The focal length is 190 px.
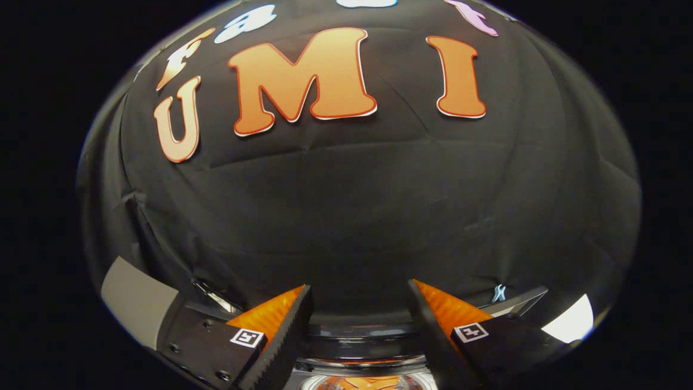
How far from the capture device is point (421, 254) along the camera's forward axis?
63.2 centimetres

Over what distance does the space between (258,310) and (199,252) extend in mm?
960

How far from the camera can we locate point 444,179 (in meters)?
0.513

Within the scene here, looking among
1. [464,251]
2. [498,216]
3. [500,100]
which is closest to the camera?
[500,100]

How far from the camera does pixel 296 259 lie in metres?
0.654

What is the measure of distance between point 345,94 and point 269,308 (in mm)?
497

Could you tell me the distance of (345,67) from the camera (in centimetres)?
38.7

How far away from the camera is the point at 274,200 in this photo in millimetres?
558

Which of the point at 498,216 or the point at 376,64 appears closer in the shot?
the point at 376,64

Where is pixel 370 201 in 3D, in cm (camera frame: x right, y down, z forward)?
(6.8, 2.2, 54.9)

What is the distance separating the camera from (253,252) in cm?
66.2

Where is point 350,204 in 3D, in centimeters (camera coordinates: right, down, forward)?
(1.0, 3.2, 55.4)

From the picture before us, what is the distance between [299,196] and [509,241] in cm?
92.0

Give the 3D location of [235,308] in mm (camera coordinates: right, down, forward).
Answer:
(-767, 850, 897)

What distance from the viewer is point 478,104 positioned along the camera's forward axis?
404 mm

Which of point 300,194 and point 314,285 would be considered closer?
point 300,194

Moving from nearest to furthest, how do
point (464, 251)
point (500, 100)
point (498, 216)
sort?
point (500, 100) → point (498, 216) → point (464, 251)

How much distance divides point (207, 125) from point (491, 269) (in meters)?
1.404

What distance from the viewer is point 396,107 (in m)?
0.436

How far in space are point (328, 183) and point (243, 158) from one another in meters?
0.275

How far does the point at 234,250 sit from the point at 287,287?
303 mm

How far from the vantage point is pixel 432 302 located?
0.098 metres
